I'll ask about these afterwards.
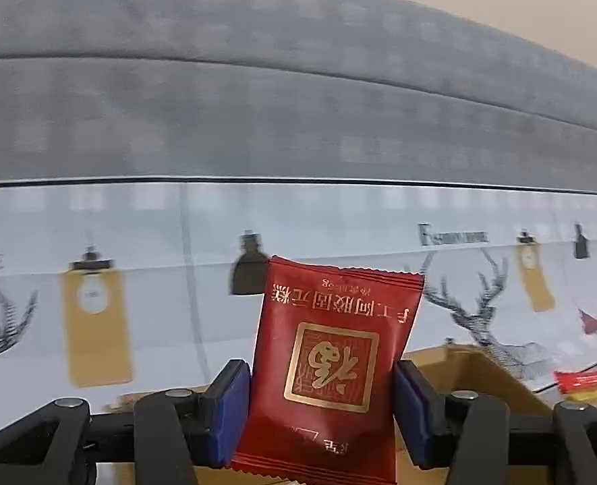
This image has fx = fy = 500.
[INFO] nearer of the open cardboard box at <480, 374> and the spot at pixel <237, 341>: the open cardboard box at <480, 374>
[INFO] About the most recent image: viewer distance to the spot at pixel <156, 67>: 48.2 cm
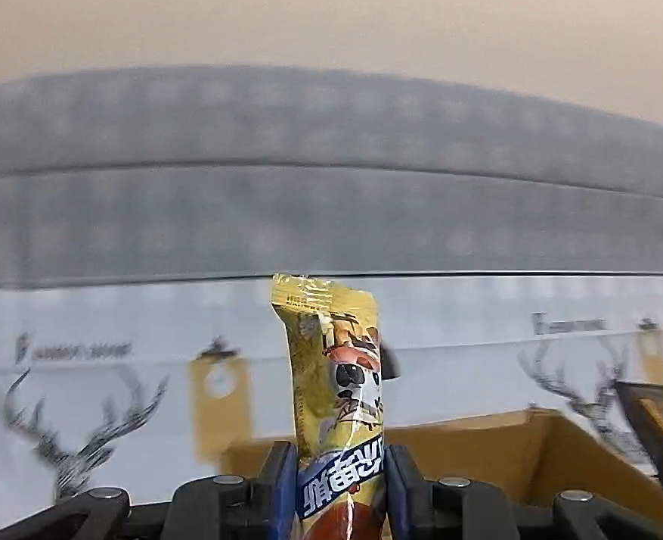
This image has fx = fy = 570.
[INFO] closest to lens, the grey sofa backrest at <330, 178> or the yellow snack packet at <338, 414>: the yellow snack packet
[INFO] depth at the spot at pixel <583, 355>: 69.4 cm
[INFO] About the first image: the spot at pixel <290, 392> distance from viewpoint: 15.2 cm
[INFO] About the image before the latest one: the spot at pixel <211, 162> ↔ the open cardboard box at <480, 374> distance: 33.8 cm
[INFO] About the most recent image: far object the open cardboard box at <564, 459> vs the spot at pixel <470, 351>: the spot at pixel <470, 351>
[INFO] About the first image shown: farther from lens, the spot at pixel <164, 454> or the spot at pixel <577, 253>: the spot at pixel <577, 253>
